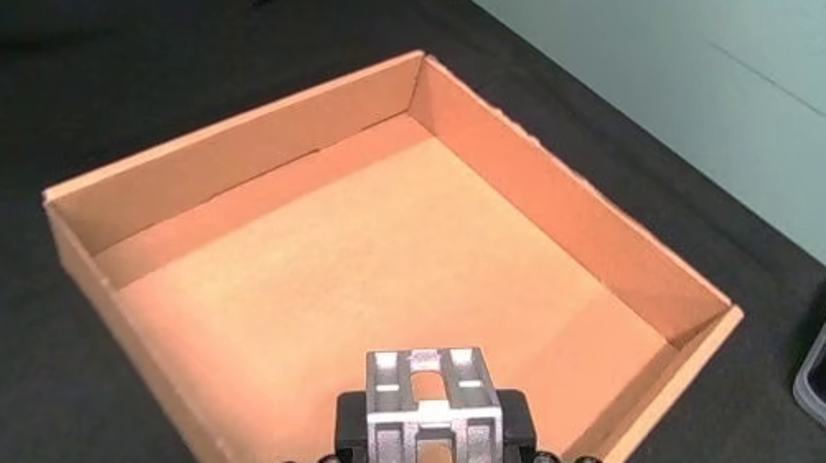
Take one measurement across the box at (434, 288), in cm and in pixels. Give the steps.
Physical size ≈ 21.1 cm
Opposite edges: (154, 393), (629, 217)
Apparent size = sqrt((629 - 154)^2 + (393 - 217)^2) = 507 px
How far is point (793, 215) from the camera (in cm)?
63.3
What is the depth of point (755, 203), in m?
0.658
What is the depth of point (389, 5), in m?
0.449
